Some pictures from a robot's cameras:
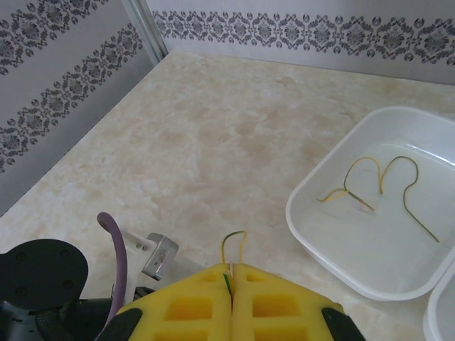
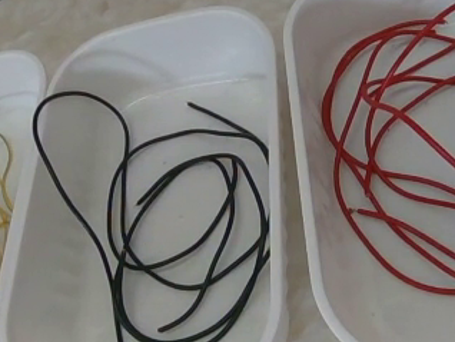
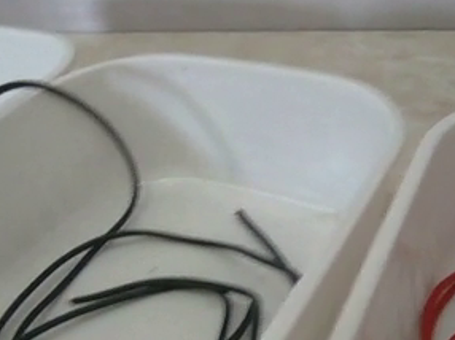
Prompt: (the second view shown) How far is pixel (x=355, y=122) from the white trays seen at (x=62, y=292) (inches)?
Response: 8.6 inches.

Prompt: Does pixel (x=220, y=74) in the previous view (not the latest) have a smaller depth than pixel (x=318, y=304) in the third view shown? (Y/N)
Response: N.

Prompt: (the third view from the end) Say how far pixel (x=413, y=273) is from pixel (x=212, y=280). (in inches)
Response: 12.9 inches.

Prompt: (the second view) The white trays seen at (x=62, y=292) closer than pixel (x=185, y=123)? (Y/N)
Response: Y.

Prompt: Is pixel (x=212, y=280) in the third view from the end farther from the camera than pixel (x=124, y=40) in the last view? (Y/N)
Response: N.

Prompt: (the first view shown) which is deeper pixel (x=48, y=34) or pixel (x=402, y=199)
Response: Pixel (x=48, y=34).

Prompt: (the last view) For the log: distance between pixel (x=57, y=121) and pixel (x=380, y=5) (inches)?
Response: 10.7 inches.

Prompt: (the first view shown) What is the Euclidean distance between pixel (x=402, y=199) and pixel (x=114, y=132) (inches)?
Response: 21.7 inches.

